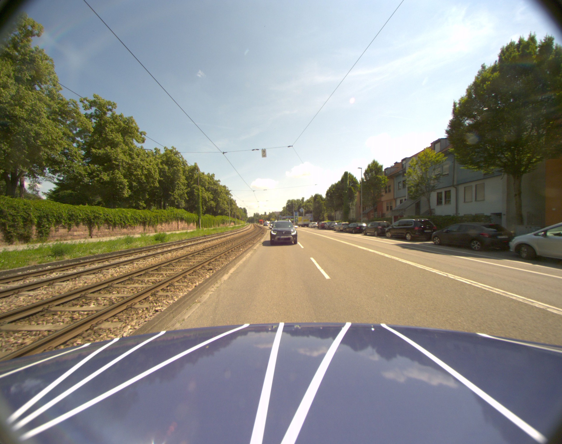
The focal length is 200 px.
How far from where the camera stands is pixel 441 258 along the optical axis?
861 cm

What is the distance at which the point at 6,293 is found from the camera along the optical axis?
16.3 ft

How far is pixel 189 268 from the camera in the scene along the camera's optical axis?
293 inches

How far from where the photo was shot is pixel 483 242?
10.1 meters

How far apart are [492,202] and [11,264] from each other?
94.4 ft

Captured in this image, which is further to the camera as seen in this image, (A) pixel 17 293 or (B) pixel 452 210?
(B) pixel 452 210

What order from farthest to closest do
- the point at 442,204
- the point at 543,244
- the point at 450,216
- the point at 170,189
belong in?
the point at 170,189 > the point at 442,204 > the point at 450,216 > the point at 543,244

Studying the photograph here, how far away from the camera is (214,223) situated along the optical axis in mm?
49308

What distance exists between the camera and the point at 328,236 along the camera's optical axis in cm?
2039

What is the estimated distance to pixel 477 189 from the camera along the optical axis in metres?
18.0

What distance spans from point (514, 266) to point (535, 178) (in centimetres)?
1432

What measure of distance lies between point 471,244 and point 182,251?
52.8 feet

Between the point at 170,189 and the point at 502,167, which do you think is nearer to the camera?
the point at 502,167

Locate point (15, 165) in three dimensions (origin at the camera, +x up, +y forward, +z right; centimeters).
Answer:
(459, 1560, -2109)

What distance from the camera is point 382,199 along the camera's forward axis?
35.5 meters

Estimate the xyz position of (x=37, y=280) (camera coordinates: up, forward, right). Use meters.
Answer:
(-1.70, 5.93, -7.34)

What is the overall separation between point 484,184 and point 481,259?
1318 centimetres

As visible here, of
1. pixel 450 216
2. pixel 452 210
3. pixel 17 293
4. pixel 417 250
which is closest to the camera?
pixel 17 293

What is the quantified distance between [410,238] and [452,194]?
33.3ft

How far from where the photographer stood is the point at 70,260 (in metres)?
7.74

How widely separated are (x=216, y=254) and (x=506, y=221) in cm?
2169

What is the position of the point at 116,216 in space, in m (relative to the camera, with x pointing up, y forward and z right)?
(0.71, 18.93, -15.88)
